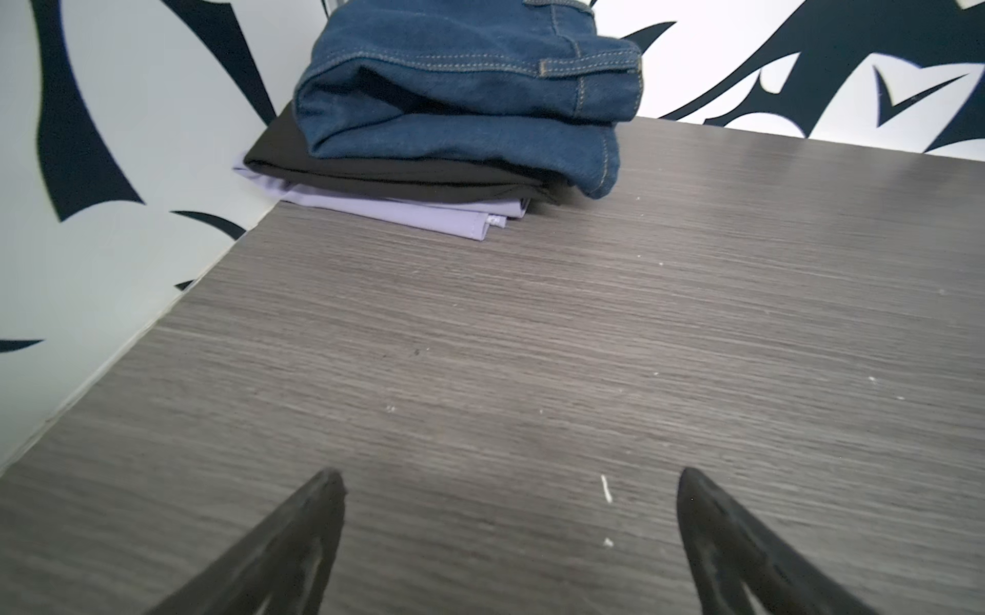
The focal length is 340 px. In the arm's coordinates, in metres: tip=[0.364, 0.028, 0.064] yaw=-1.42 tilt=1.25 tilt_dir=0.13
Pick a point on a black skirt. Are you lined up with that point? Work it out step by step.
Black skirt: at (405, 173)
Going straight down, the gripper lands at: (494, 537)
Gap right in the picture ≈ -0.060 m
Gap up in the picture ≈ 0.172 m
Picture right, in the arm's axes = (cos(yaw), sin(yaw)) = (cos(-1.42), sin(-1.42)) = (0.150, -0.989)
Picture up, in the arm's axes = (-sin(yaw), cos(yaw)) = (0.989, 0.150)
Move = gap right × picture right + gap up × picture up = -0.060 × (0.150, -0.989) + 0.172 × (0.989, 0.150) = (0.161, 0.085) m
New position = tip + move = (0.364, 0.028) + (0.161, 0.085) = (0.525, 0.113) m
Distance to move = √(0.161² + 0.085²) = 0.182 m
Lined up (within 0.02 m)? 0.182 ≥ 0.02, so no
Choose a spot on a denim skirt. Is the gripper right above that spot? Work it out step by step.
Denim skirt: at (464, 90)
Going straight down, the gripper lands at: (494, 537)
Gap right in the picture ≈ -0.024 m
Gap up in the picture ≈ 0.203 m
Picture right, in the arm's axes = (cos(yaw), sin(yaw)) = (cos(-1.42), sin(-1.42)) = (0.150, -0.989)
Picture up, in the arm's axes = (-sin(yaw), cos(yaw)) = (0.989, 0.150)
Move = gap right × picture right + gap up × picture up = -0.024 × (0.150, -0.989) + 0.203 × (0.989, 0.150) = (0.197, 0.054) m
New position = tip + move = (0.364, 0.028) + (0.197, 0.054) = (0.561, 0.082) m
Distance to move = √(0.197² + 0.054²) = 0.204 m
Lined up (within 0.02 m)? 0.204 ≥ 0.02, so no
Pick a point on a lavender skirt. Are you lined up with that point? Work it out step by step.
Lavender skirt: at (426, 213)
Going straight down, the gripper lands at: (494, 537)
Gap right in the picture ≈ -0.050 m
Gap up in the picture ≈ 0.177 m
Picture right, in the arm's axes = (cos(yaw), sin(yaw)) = (cos(-1.42), sin(-1.42)) = (0.150, -0.989)
Picture up, in the arm's axes = (-sin(yaw), cos(yaw)) = (0.989, 0.150)
Move = gap right × picture right + gap up × picture up = -0.050 × (0.150, -0.989) + 0.177 × (0.989, 0.150) = (0.168, 0.076) m
New position = tip + move = (0.364, 0.028) + (0.168, 0.076) = (0.532, 0.104) m
Distance to move = √(0.168² + 0.076²) = 0.184 m
Lined up (within 0.02 m)? 0.184 ≥ 0.02, so no
